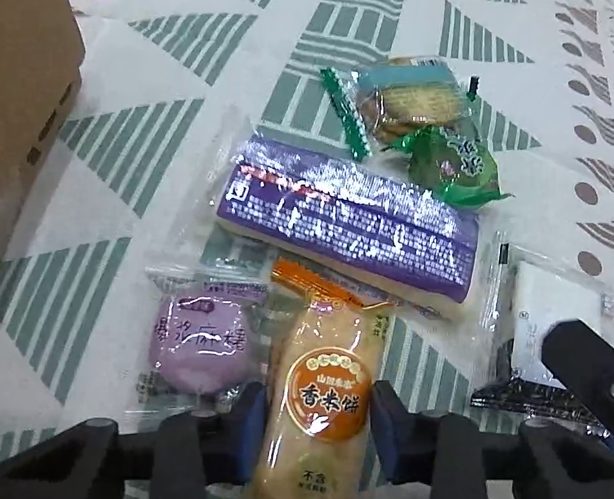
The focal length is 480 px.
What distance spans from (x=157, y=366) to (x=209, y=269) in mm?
49

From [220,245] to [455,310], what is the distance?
0.320 feet

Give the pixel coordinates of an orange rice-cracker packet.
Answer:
(318,396)

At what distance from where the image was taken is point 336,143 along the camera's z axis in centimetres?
22.8

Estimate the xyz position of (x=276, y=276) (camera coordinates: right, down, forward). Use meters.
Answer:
(-0.011, 0.010, 0.181)

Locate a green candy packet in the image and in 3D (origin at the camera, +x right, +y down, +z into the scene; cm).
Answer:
(453,158), at (6.4, -4.0, 20.1)

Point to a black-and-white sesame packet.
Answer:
[546, 321]

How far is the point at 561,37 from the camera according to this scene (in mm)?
307

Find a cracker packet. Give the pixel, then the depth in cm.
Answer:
[402,100], 22.2 cm

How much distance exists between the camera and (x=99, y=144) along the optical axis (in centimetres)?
20.6

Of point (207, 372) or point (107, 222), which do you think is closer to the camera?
point (207, 372)

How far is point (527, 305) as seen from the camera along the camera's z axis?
183mm

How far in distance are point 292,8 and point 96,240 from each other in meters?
0.188

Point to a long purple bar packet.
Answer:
[350,225]

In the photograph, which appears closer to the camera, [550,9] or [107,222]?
[107,222]

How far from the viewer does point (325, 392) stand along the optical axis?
134 mm

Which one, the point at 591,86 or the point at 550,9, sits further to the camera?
the point at 550,9

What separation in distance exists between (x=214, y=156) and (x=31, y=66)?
0.301 ft

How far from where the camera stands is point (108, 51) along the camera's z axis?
0.233 m

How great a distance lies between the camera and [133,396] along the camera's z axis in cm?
16.1

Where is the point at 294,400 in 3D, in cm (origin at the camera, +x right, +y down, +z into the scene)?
(-0.4, 4.3, 13.2)

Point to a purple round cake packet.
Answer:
[199, 345]

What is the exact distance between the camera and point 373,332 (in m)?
0.148
